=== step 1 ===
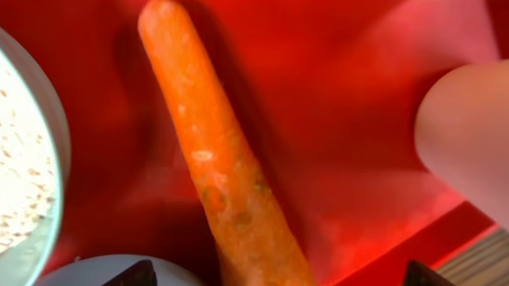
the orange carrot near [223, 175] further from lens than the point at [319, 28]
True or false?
False

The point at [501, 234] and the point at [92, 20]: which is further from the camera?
point at [501, 234]

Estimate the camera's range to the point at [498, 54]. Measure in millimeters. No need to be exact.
159

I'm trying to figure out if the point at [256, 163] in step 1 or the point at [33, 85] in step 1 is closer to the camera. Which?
point at [33, 85] in step 1

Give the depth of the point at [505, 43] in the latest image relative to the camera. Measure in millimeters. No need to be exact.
155

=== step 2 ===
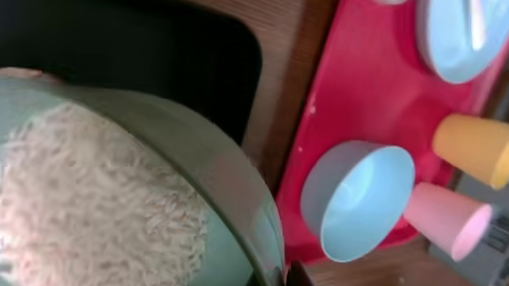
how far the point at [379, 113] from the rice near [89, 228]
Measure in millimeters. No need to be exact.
285

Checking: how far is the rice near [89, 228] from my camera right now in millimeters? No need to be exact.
129

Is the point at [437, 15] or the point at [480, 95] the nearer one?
point at [437, 15]

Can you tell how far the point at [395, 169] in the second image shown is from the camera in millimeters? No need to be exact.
329

